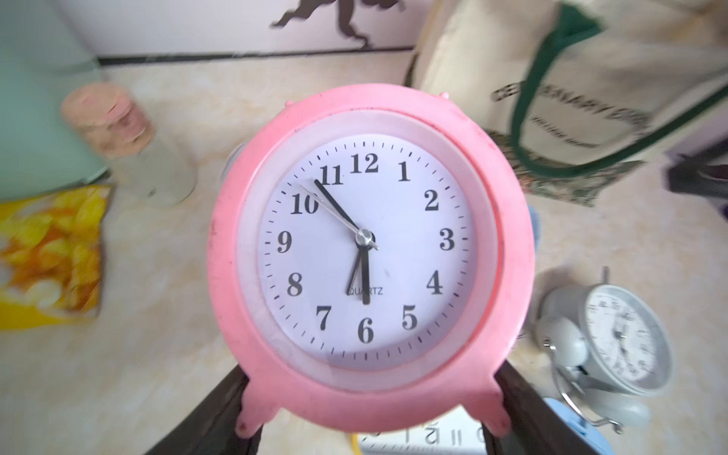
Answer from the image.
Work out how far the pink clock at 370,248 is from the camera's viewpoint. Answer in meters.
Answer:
approximately 0.089 m
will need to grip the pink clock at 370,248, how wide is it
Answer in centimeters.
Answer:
approximately 10.4 cm
